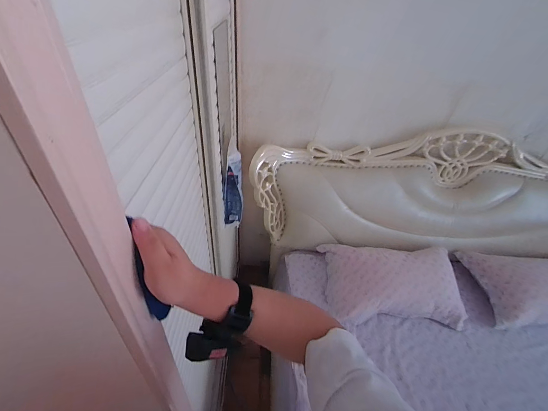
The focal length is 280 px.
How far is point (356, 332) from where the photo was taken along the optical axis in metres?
1.29

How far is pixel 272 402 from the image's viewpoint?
1.36 m

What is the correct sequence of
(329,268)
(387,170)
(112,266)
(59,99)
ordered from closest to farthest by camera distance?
(59,99) < (112,266) < (329,268) < (387,170)

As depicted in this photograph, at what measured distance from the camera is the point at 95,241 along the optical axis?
0.22 metres

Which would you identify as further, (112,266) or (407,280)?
(407,280)

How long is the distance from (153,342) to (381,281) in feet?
3.87

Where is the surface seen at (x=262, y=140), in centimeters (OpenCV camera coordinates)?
(-6.3, -36.2, 153.7)

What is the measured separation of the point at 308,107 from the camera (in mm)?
1455

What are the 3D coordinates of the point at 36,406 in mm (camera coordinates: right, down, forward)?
(-711, 602, 824)

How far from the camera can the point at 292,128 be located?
1.49 meters

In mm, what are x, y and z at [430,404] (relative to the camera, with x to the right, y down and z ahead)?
(603, 766, 1058)

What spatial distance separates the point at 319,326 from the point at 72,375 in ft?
3.14

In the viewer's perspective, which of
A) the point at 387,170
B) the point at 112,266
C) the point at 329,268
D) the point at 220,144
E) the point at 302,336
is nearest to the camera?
the point at 112,266

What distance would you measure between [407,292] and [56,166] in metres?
1.43

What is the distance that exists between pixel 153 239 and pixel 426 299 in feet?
4.47

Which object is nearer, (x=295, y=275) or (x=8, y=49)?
(x=8, y=49)

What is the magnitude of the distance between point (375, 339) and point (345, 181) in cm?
81.2

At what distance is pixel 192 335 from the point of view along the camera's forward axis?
1.156ft

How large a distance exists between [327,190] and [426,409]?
1.05 meters

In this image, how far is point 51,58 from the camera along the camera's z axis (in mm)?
165

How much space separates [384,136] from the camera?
145.4cm

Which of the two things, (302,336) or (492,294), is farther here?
(492,294)

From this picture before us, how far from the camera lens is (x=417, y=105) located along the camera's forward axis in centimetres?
138.2
